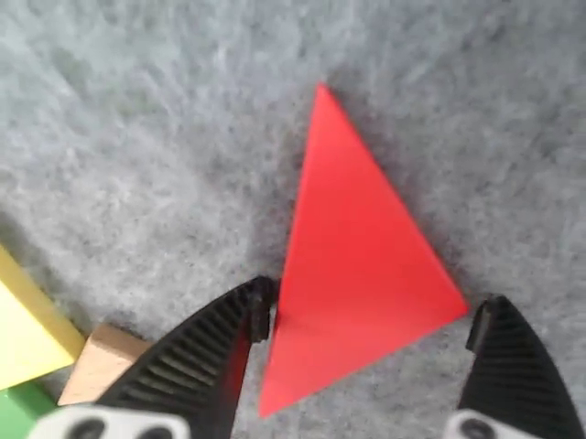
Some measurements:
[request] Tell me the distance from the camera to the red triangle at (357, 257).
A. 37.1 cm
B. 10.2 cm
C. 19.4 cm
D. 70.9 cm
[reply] B.
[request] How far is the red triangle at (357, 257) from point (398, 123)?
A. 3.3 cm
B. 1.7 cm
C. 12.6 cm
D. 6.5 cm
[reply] A.
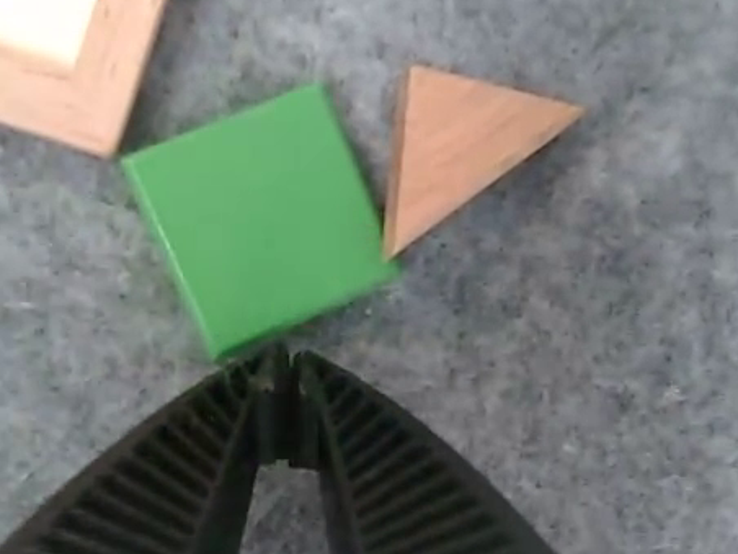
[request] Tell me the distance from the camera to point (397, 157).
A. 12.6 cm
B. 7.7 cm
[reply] A.
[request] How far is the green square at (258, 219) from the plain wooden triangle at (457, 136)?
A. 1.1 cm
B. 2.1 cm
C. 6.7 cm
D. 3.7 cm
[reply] D.
